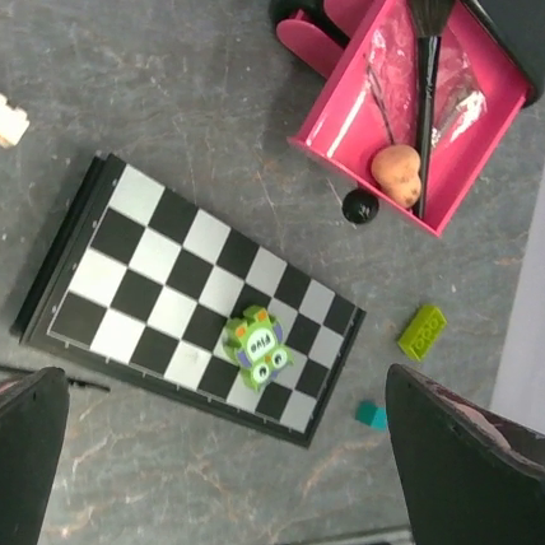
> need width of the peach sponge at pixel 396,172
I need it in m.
I'd estimate 0.037 metres.
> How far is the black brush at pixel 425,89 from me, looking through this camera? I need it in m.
The black brush at pixel 425,89 sits about 0.446 metres away.
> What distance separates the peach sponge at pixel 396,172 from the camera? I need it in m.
The peach sponge at pixel 396,172 sits about 0.441 metres away.
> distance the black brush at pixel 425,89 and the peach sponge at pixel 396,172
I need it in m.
Best guess: 0.074 metres.
